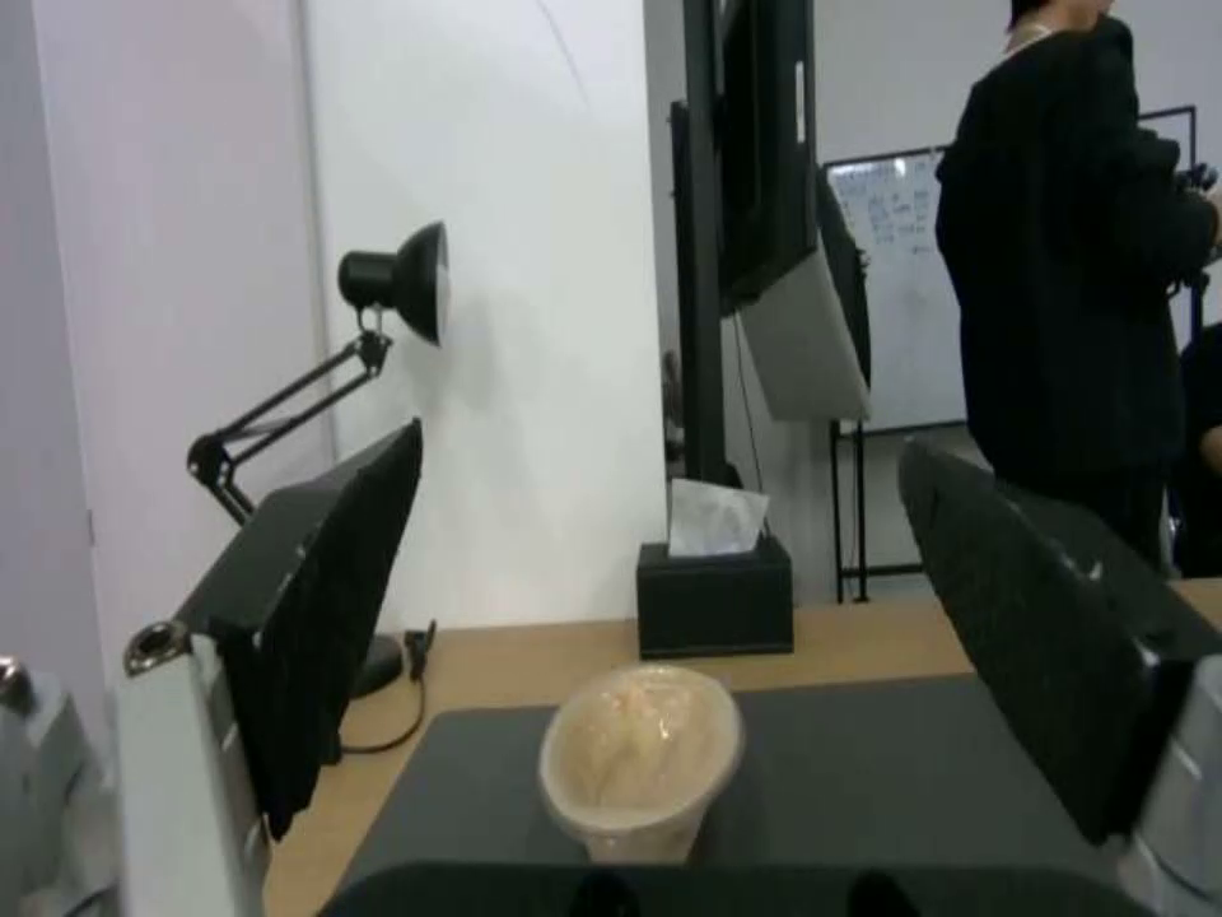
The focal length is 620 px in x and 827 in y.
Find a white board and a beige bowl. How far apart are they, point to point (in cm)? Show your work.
White board: at (889, 195), depth: about 279.1 cm
Beige bowl: at (642, 746), depth: about 54.5 cm
Offset across the image: about 164.6 cm
Depth offset = 279.1 - 54.5 = 224.6 cm
Distance = sqrt(offset across the image^2 + depth offset^2) = sqrt(164.6^2 + 224.6^2) = 278.5 cm
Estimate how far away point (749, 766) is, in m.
0.570
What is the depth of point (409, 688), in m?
0.793
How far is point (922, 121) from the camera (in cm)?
287.5
